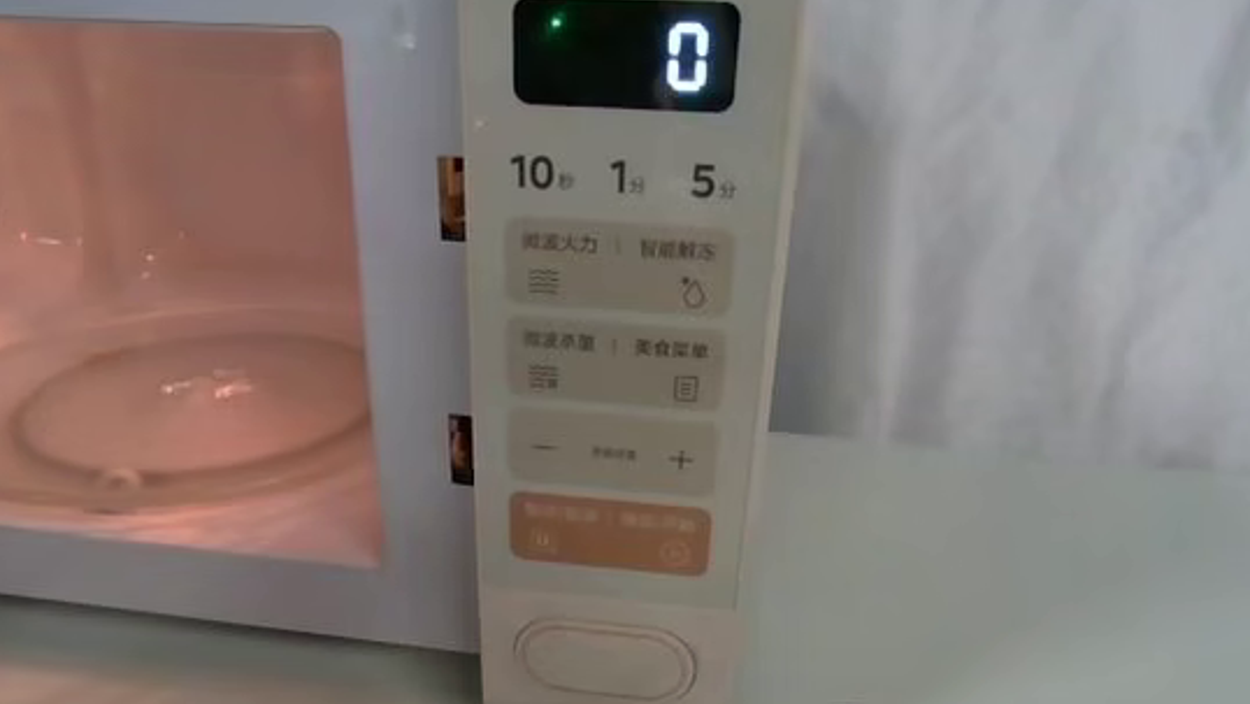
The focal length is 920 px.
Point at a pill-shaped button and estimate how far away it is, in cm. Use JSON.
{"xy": [605, 663], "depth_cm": 28.8}
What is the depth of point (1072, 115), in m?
0.526
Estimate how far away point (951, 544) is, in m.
0.435
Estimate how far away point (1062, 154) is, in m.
0.536
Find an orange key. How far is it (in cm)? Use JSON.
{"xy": [609, 537], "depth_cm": 26.8}
